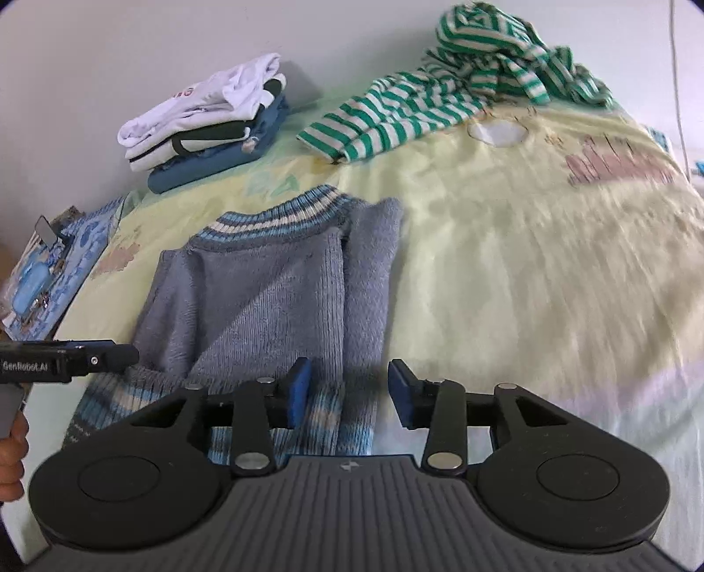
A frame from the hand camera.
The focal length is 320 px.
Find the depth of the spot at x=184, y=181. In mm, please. 452mm.
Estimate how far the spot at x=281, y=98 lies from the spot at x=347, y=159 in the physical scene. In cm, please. 26.6cm.
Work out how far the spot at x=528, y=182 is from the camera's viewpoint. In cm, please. 23.1cm.
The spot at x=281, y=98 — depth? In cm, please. 47.9cm.
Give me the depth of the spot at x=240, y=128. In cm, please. 38.4cm.
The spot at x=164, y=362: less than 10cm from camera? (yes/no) No.
